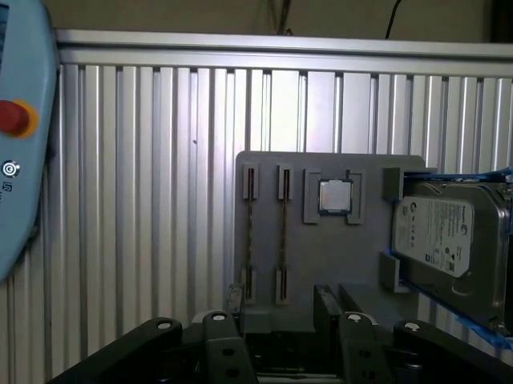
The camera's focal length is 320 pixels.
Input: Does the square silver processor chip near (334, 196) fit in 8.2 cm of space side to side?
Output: yes
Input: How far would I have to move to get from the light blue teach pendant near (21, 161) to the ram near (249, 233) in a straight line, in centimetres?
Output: 23.9
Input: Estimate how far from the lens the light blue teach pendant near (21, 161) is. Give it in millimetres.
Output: 309
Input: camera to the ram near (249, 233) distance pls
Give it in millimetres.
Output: 342
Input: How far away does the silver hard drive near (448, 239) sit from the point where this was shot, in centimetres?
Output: 25.1
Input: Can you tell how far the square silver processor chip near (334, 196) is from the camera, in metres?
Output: 0.332
